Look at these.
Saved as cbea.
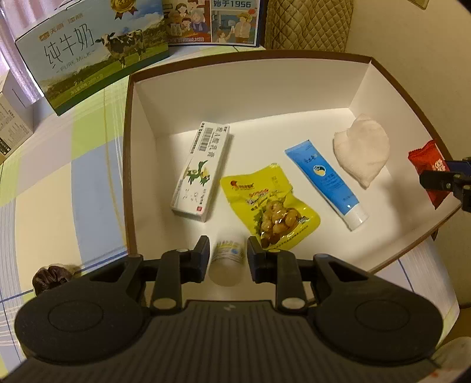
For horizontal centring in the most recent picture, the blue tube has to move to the left.
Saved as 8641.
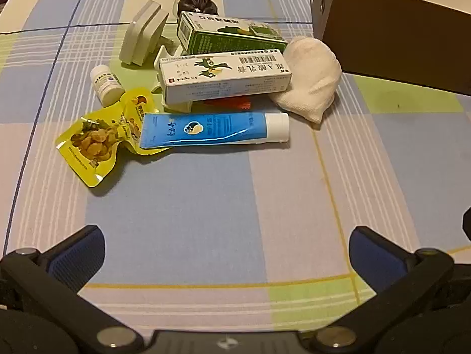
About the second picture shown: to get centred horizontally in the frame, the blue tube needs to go right.
